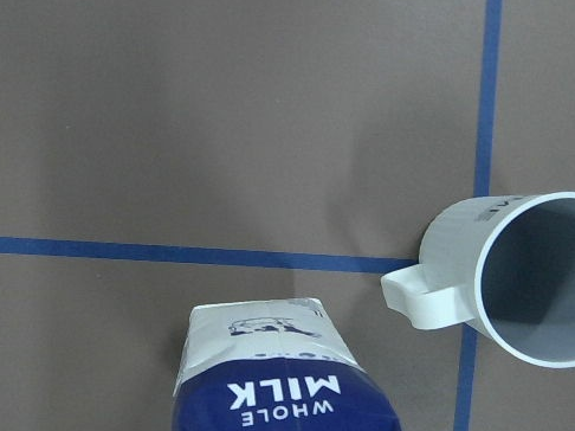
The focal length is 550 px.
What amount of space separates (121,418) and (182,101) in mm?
203

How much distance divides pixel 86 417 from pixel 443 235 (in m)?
0.245

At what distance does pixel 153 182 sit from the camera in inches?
13.28

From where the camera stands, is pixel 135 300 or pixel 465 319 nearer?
pixel 465 319

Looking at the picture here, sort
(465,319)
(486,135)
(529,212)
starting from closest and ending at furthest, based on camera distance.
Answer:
1. (465,319)
2. (529,212)
3. (486,135)

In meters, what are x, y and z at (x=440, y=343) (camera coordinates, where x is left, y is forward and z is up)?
(-0.098, 0.355, -0.083)

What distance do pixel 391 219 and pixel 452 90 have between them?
0.290ft

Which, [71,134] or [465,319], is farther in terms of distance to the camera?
[71,134]

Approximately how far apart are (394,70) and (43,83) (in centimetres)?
21.4

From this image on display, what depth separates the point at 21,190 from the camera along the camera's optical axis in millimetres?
331

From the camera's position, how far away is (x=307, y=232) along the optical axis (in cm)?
34.6

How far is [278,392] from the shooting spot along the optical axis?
0.558ft

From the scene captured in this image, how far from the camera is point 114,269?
1.105 ft

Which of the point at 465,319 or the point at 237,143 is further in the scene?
the point at 237,143

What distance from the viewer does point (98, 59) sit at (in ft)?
1.089

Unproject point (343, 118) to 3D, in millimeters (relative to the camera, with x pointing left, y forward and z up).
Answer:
(-35, 345, 60)

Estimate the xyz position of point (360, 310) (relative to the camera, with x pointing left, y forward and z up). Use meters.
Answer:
(-0.046, 0.350, -0.061)

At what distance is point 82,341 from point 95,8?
0.203 metres

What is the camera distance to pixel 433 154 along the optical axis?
0.350 metres

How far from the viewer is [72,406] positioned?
33.8 cm

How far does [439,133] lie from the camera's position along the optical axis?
0.350 meters

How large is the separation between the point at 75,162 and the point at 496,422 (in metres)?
0.315

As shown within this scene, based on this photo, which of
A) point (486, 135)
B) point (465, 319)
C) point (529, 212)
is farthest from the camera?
point (486, 135)
